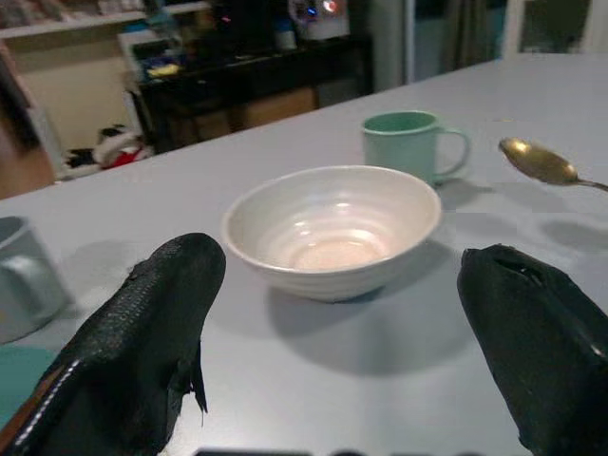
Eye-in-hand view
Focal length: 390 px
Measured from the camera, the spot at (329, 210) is 13 inches away.
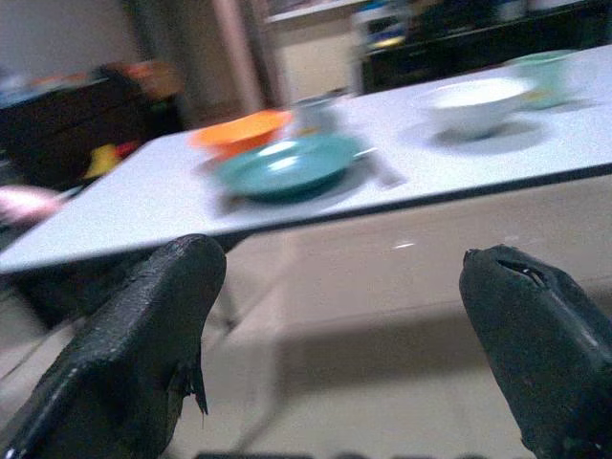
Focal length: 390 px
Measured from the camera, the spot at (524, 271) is 3 inches away.
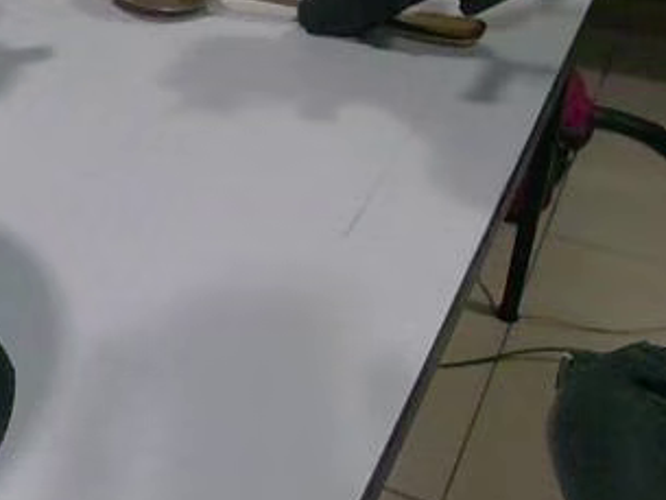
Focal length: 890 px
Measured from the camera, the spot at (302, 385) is 10 inches away.
